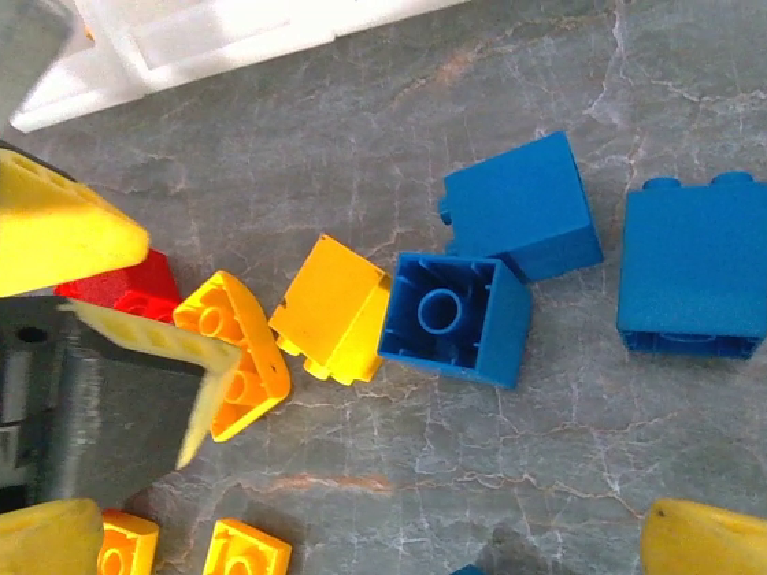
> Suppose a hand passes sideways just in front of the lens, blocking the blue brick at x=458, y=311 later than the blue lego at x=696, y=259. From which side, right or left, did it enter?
right
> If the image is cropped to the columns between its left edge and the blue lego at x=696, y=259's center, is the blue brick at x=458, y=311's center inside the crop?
yes
